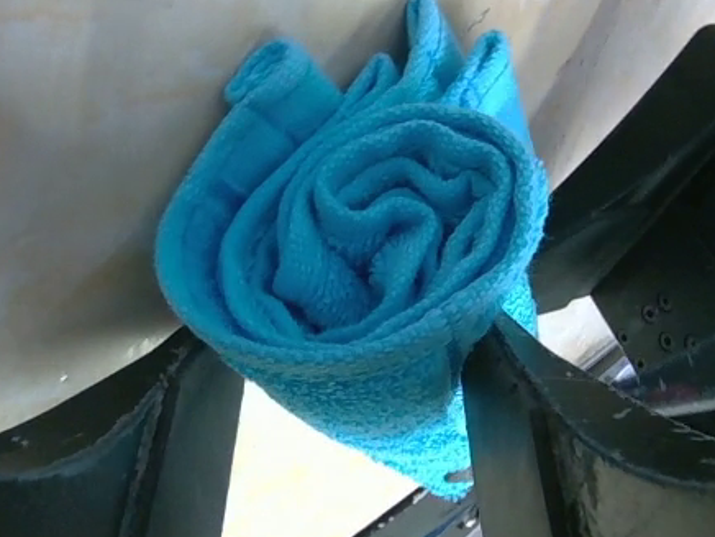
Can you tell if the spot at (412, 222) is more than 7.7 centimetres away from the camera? yes
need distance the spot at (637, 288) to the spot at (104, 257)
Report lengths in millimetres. Close to 165 millimetres.
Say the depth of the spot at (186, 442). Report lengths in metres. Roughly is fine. Approximately 0.10 metres.
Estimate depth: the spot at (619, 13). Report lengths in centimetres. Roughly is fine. The camera is 22 centimetres from the spot at (619, 13).
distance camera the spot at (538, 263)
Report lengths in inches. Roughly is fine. I'd say 8 inches.
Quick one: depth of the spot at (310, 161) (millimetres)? Somewhere near 127 millimetres.
